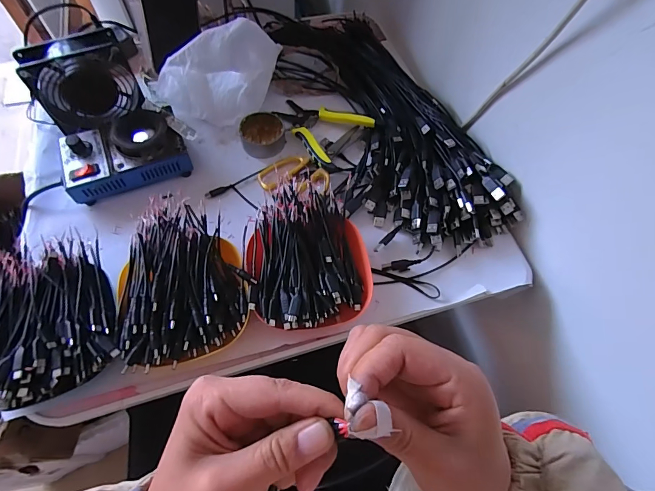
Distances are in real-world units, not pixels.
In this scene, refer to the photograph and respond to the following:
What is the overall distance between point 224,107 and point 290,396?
0.460m

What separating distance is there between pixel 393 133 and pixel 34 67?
45.8 centimetres

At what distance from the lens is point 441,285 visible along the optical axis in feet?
1.488

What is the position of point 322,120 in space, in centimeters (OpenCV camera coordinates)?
(-0.7, -18.7, 56.3)

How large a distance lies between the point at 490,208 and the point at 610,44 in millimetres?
198

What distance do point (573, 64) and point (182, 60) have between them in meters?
0.487

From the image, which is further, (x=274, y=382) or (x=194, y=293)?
(x=194, y=293)

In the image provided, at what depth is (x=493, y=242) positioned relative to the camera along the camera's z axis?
1.578ft

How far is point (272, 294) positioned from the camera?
1.322 ft

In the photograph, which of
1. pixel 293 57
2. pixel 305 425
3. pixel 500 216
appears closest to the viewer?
pixel 305 425

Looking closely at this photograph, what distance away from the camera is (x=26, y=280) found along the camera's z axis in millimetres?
393

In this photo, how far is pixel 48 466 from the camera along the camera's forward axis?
71.0cm

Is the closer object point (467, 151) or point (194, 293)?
point (194, 293)

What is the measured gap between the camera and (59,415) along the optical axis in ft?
1.236

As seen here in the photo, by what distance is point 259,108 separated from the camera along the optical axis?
0.563 metres

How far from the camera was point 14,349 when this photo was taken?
0.353 m

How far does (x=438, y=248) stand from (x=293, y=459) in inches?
13.37

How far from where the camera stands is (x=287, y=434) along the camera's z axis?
189mm

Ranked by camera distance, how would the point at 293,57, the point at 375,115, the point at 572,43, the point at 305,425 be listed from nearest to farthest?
the point at 305,425 < the point at 572,43 < the point at 375,115 < the point at 293,57

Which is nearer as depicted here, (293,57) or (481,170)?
(481,170)

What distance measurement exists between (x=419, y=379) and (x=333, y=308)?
21.5 cm

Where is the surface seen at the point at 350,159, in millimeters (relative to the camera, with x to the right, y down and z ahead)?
(34, -124, 543)

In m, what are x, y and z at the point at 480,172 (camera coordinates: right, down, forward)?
(0.189, -0.091, 0.469)
